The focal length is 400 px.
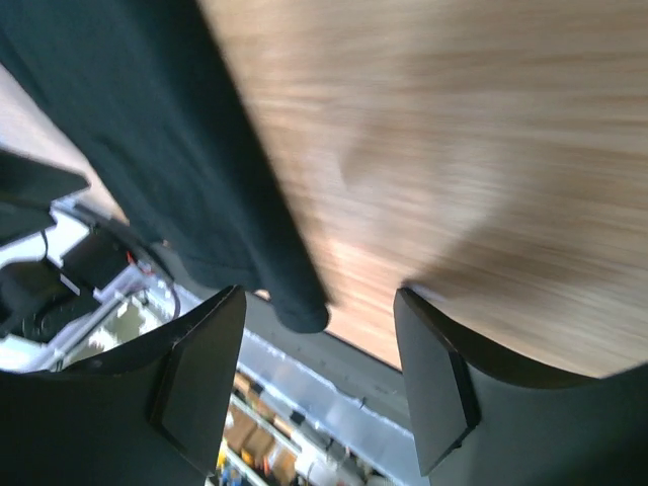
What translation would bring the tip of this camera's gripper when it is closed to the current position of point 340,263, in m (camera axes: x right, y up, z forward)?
(0.009, 0.009, 0.019)

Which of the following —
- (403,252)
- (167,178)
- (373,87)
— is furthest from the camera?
(167,178)

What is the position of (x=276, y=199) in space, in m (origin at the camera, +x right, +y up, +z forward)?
(-0.018, 0.016, 0.150)

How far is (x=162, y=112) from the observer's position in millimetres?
143

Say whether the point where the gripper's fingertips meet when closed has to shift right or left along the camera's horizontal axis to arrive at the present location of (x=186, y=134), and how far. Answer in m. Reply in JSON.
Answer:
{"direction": "left", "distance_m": 0.042}

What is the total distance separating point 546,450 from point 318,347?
0.250m

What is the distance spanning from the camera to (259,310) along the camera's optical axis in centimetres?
32.8

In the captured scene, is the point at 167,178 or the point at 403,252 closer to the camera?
the point at 403,252

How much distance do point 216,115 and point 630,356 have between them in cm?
13.1

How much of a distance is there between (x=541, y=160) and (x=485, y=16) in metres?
0.028

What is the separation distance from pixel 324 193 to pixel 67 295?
0.415 meters

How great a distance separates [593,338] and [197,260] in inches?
7.44

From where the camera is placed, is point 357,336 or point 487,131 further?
point 357,336

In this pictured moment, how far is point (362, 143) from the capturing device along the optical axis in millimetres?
102

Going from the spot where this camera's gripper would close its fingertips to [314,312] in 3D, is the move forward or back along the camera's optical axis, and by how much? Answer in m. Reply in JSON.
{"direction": "forward", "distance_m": 0.044}

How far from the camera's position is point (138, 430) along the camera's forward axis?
6.5 centimetres

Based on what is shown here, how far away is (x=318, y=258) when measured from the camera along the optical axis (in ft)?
0.586

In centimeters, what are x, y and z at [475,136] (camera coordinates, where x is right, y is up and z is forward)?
(3.0, 2.1, 7.9)

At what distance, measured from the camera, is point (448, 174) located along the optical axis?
0.301ft

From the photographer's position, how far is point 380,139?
0.318 ft

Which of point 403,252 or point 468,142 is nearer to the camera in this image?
point 468,142

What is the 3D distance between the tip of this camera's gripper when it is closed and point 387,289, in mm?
28

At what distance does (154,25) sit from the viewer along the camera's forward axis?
0.336 feet

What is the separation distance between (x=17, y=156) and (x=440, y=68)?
32.9 centimetres

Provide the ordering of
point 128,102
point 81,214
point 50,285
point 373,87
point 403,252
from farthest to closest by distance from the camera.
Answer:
point 81,214, point 50,285, point 128,102, point 403,252, point 373,87

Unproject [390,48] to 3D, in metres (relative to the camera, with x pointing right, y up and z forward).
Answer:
(0.013, 0.038, 0.076)

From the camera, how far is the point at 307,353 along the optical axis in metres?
0.328
